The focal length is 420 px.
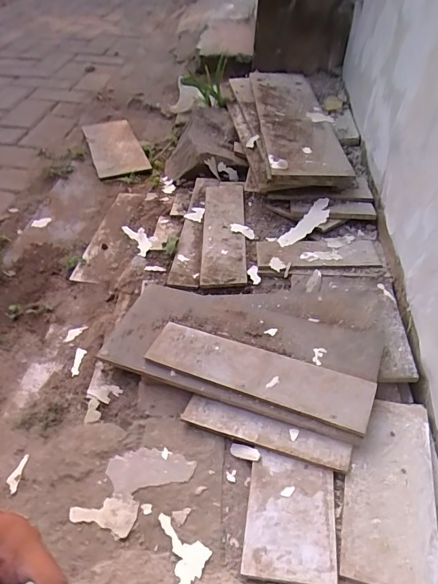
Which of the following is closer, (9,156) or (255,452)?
(255,452)

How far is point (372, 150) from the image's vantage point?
2.738 ft

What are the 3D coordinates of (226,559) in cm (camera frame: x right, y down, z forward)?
(0.8, 26.0, 41.1)

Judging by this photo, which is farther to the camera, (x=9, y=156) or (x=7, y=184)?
(x=9, y=156)

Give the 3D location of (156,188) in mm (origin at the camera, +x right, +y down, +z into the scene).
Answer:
(-149, -247, 1008)

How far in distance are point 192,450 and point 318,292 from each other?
296mm

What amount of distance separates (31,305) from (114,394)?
0.26 meters

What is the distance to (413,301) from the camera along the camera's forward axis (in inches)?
22.56

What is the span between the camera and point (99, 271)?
2.516ft

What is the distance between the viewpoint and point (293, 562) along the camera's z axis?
1.274 feet

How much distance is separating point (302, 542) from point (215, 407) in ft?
0.57

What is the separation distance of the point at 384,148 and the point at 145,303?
0.53m

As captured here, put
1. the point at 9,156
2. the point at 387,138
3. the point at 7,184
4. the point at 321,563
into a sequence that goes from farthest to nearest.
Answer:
the point at 9,156 > the point at 7,184 > the point at 387,138 > the point at 321,563

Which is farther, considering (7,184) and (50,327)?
(7,184)

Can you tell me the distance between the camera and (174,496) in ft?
1.49

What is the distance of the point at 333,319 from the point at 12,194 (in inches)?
31.68

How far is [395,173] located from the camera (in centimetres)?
69.6

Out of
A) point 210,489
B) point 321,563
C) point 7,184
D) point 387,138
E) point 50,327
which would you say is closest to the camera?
point 321,563

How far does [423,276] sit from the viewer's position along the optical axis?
1.801ft

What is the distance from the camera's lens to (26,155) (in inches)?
44.99

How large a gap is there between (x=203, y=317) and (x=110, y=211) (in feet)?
1.51

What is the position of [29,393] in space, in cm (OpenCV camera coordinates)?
(-26.3, 14.1, 58.7)

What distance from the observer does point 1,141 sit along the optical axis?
3.934 ft
